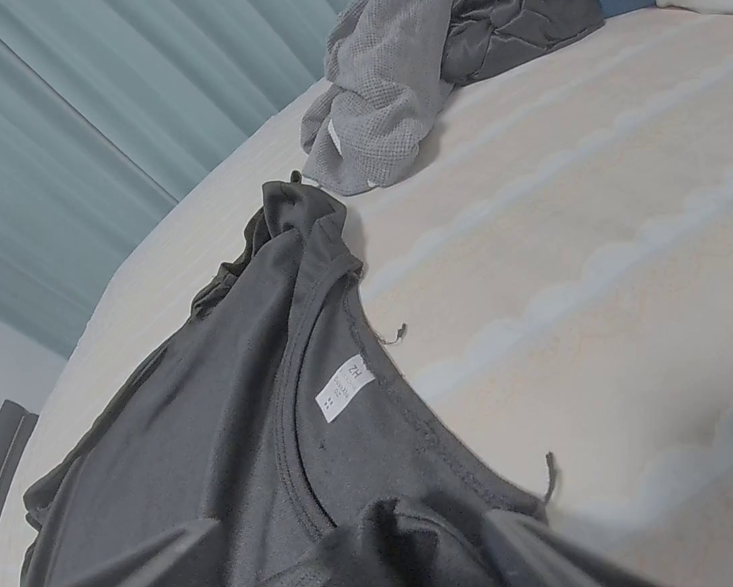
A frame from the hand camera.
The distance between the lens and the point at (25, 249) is 1397 millimeters.
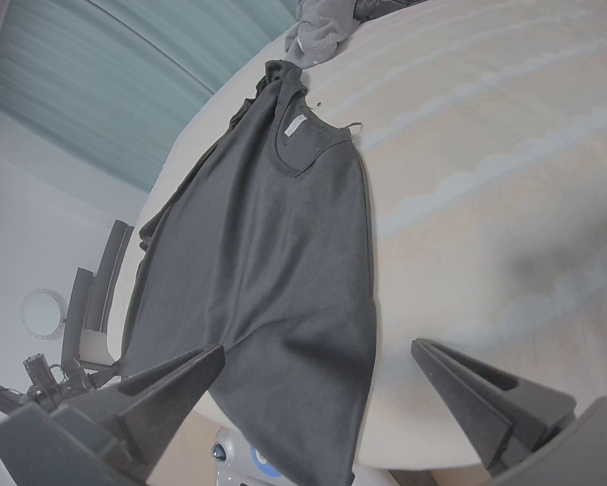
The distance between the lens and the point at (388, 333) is 96 millimeters.
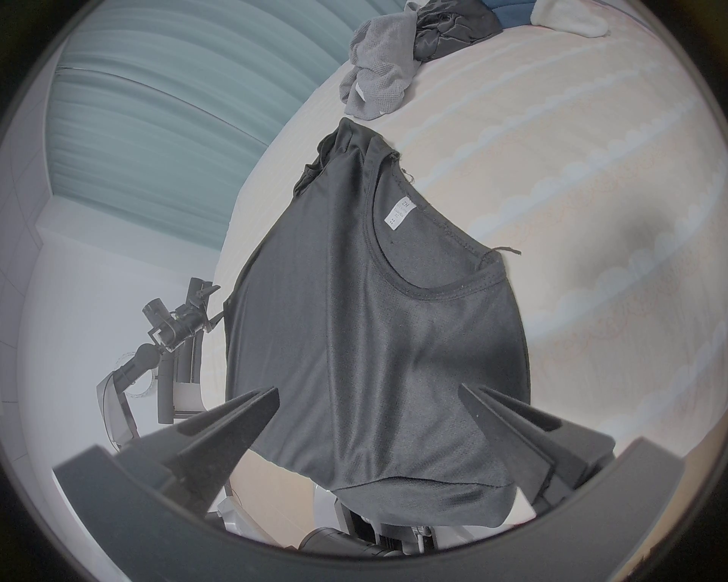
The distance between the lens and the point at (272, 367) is 269 millimeters.
